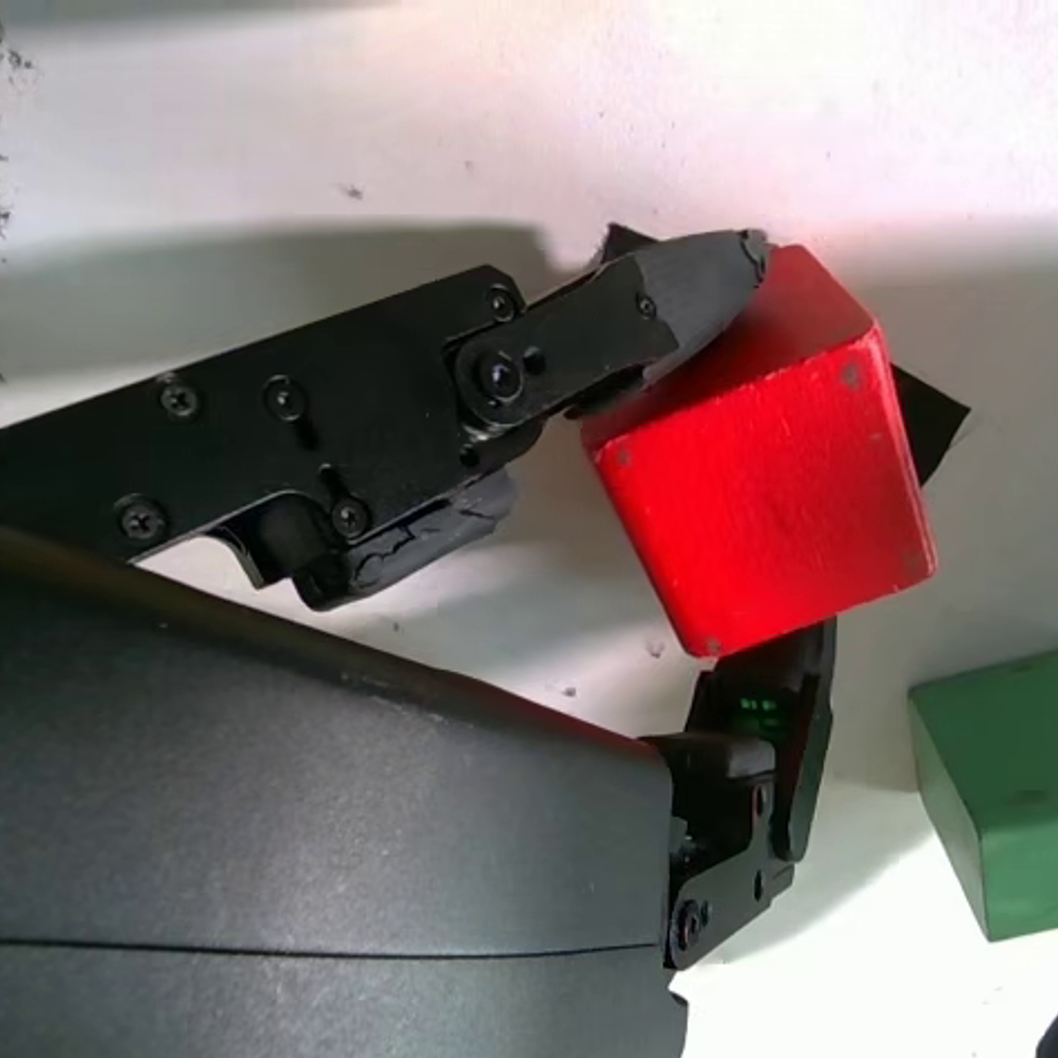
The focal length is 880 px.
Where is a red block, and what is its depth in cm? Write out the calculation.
Position in the image: (762, 481)
Edges: (626, 524), (894, 393)
Size in the image = √((894 − 626)² + (524 − 393)²) = 298 px
True size ≈ 4.4 cm
Distance from the camera = focal length × true size / size in the image = 880 × 4.4 / 298 = 13.0 cm
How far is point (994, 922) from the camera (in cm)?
20.2
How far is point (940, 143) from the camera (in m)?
0.15
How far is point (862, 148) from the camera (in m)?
0.15
